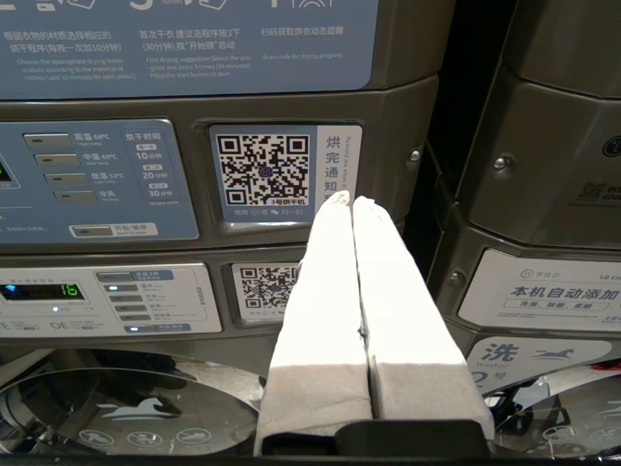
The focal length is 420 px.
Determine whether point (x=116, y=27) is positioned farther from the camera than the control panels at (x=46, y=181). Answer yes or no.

no

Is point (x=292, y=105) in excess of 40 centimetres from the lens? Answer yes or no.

no

